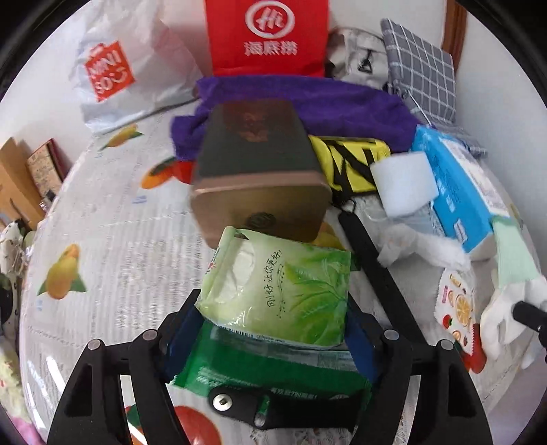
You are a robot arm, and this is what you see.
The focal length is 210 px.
Does the camera see pixel (x=105, y=199) from a shorter distance than pixel (x=344, y=401)? nope
Pixel (x=271, y=402) vs pixel (x=369, y=151): is the first one nearer the camera? yep
What's the length of the vector from pixel (x=105, y=199) to pixel (x=320, y=87)? 15.2 in
i need the depth for pixel (x=290, y=117) 5.7 in
Which would the camera see as farther away: pixel (x=328, y=134) or pixel (x=320, y=87)? pixel (x=320, y=87)
